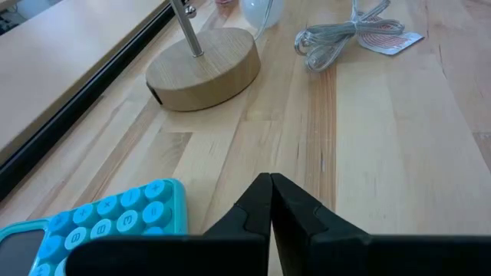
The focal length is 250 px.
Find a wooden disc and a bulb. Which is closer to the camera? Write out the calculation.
Wooden disc: at (193, 83), depth: about 25.3 cm
Bulb: at (251, 14), depth: about 36.4 cm
Depths: 25.3 < 36.4
Answer: wooden disc
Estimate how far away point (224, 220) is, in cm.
6.4
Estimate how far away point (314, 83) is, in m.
0.25
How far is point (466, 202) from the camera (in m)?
0.15
